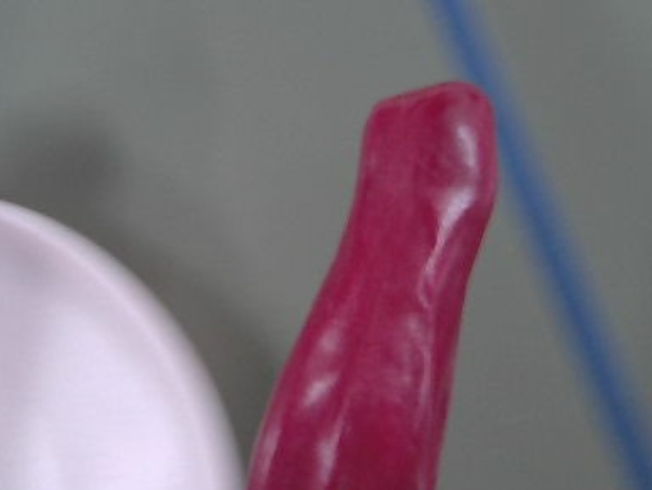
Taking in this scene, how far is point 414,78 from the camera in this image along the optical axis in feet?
0.836

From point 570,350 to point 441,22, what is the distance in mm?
111

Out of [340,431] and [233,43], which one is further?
[233,43]

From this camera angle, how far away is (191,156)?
0.846 ft

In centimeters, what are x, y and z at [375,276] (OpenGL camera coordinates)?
(0.9, -0.6, -14.0)

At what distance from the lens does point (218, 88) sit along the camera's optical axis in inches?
10.19

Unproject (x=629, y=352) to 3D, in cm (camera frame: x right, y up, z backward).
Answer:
(9.2, -3.2, -24.8)

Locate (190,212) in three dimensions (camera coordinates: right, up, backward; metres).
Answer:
(-0.045, 0.011, -0.256)

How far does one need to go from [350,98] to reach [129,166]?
0.253 ft

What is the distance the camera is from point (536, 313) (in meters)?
0.250

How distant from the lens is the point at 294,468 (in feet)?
0.430

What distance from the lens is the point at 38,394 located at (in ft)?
0.811

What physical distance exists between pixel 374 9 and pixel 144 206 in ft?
0.328

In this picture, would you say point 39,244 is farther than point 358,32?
No

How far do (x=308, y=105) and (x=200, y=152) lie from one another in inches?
1.54

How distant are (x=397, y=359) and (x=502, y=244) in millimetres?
125

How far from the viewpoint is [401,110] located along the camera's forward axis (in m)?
0.154

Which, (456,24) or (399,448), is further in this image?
(456,24)

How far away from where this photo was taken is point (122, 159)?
25.9 centimetres

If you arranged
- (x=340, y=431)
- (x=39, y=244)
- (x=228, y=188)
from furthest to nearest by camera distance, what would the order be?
(x=228, y=188) → (x=39, y=244) → (x=340, y=431)

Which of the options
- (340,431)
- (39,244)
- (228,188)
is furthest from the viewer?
(228,188)

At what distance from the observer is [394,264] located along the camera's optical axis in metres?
0.140
